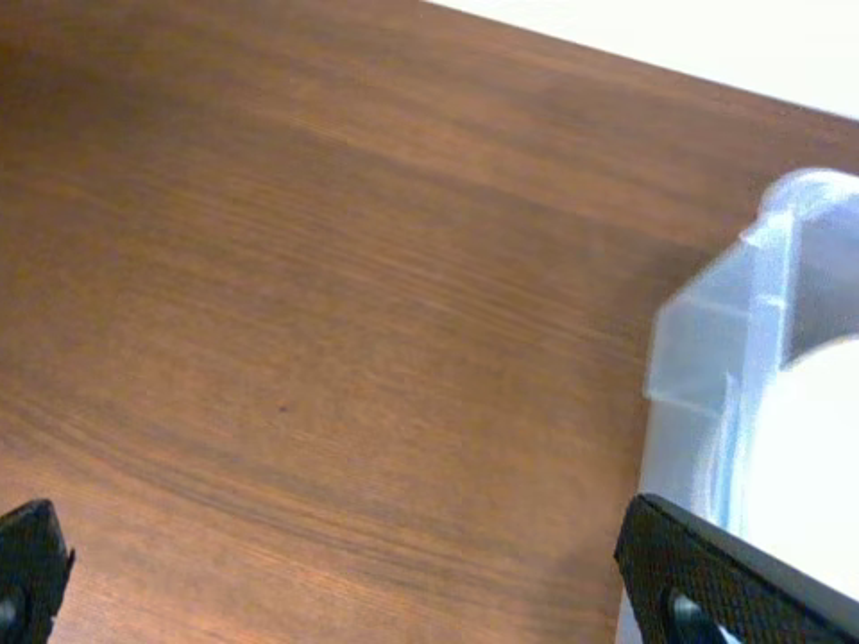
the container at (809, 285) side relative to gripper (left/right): right
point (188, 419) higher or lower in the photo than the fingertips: higher
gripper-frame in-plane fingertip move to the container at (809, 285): right by 26.5 cm, down by 5.4 cm
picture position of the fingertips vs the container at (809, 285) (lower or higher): lower
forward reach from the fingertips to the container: 23.7 cm
